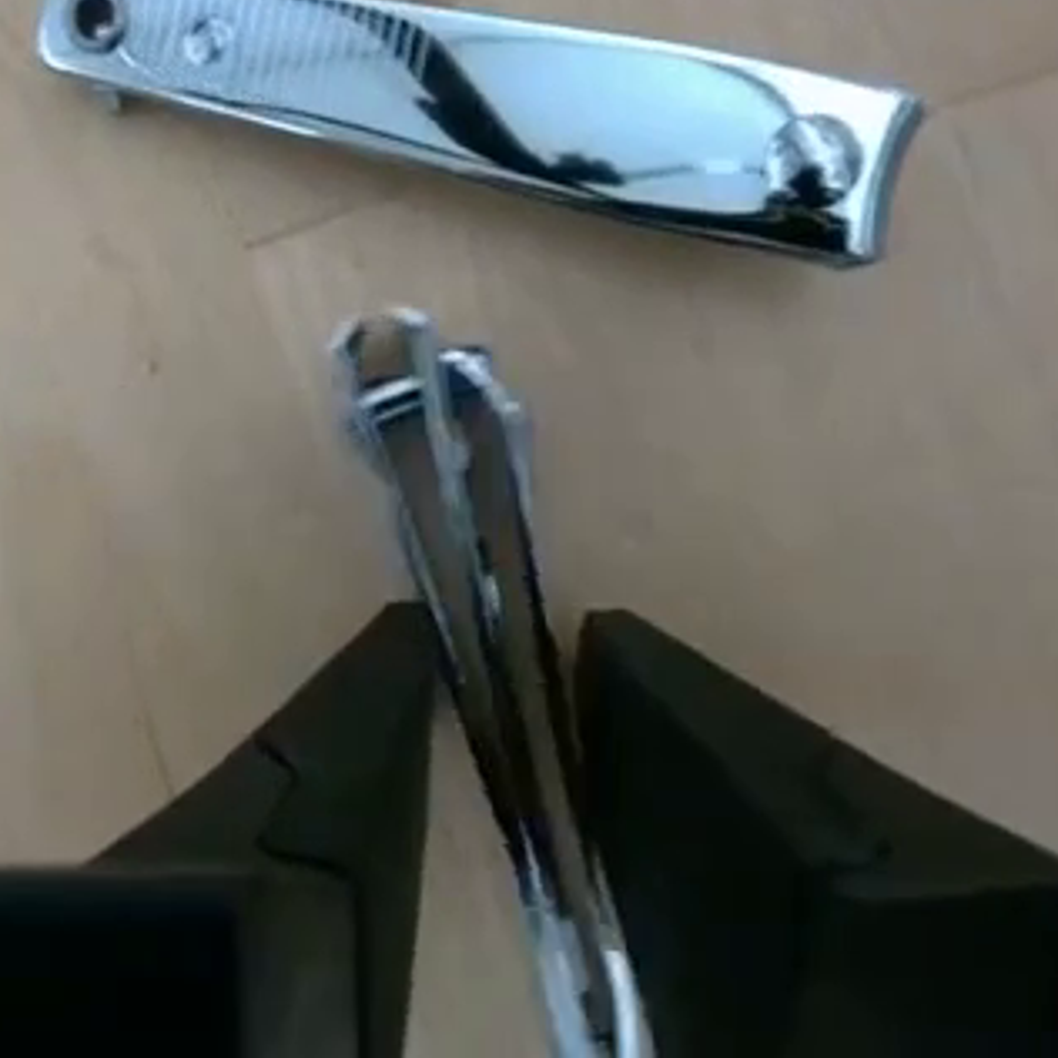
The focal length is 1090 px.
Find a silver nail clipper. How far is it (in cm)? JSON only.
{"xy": [724, 148], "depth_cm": 8.3}
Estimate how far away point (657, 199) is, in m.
0.083
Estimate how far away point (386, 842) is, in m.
0.069
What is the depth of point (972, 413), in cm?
9.5
